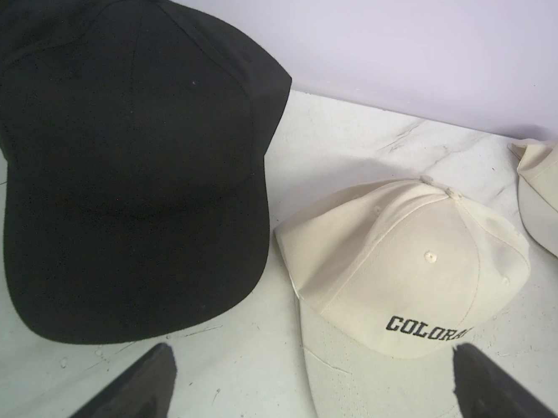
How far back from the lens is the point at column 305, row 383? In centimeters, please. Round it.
23 centimeters
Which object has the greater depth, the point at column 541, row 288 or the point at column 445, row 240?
the point at column 541, row 288
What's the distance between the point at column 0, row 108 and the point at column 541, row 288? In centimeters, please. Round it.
55 centimeters
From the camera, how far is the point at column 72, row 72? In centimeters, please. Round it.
18 centimeters
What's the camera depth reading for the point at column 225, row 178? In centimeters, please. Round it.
23 centimeters
